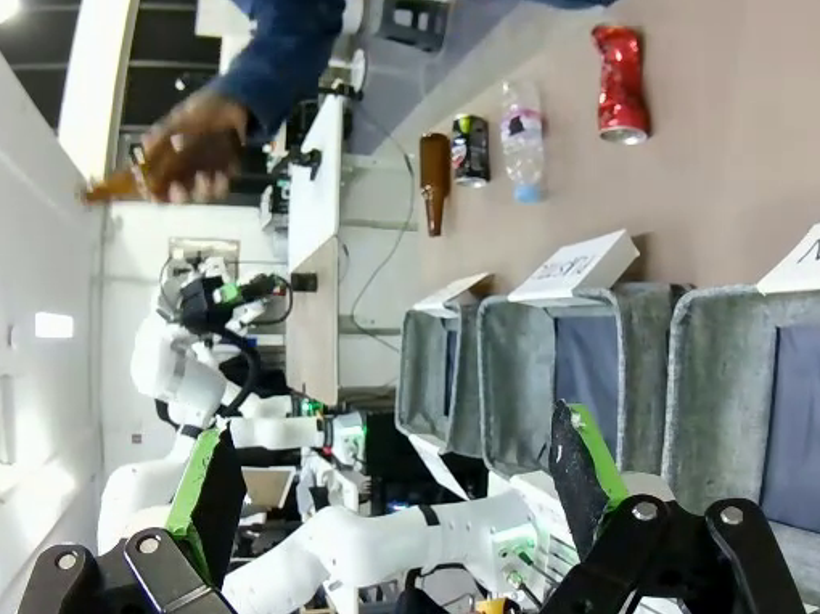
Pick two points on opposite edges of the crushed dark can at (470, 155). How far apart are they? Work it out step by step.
True size ≈ 11.8 cm
Endpoints: (470, 114), (470, 185)
Size in pixels = 185 - 114 = 71 px
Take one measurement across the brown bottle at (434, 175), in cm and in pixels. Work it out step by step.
True size ≈ 19.1 cm
Endpoints: (434, 134), (434, 235)
Size in pixels = 235 - 134 = 101 px
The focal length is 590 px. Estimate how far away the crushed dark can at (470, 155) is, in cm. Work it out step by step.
Distance = focal length × true size / size in pixels = 590 × 11.8 / 71 = 98.1 cm
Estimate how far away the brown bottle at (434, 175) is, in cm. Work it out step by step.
Distance = focal length × true size / size in pixels = 590 × 19.1 / 101 = 111.6 cm
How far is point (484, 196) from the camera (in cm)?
93.8
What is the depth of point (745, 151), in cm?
43.2
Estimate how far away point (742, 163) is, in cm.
43.7
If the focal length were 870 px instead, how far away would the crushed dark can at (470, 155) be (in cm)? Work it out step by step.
Distance = focal length × true size / size in pixels = 870 × 11.8 / 71 = 144.6 cm
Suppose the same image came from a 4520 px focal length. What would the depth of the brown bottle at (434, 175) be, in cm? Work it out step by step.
Distance = focal length × true size / size in pixels = 4520 × 19.1 / 101 = 854.8 cm
